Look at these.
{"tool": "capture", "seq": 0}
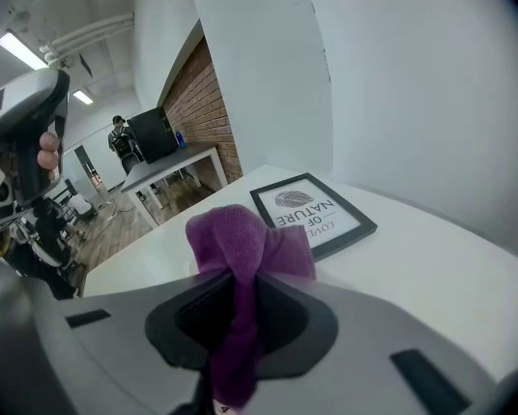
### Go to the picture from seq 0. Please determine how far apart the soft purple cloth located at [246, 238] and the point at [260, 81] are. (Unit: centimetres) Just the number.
40.6

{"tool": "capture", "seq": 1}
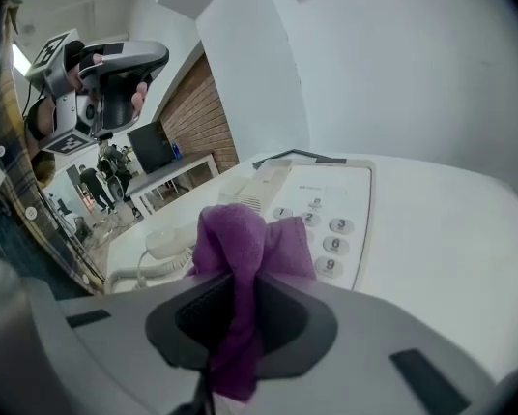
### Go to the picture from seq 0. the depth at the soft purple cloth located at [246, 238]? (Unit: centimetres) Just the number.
10.3

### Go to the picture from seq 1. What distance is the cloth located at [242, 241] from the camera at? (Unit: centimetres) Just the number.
10.2

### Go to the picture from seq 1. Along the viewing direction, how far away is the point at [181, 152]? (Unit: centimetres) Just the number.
191.0

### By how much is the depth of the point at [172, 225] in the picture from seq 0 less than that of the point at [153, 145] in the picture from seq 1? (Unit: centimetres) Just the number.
101.2

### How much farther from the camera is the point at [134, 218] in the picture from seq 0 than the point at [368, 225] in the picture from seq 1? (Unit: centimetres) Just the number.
191.2

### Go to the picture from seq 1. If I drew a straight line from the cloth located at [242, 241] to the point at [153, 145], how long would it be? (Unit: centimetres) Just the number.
183.2

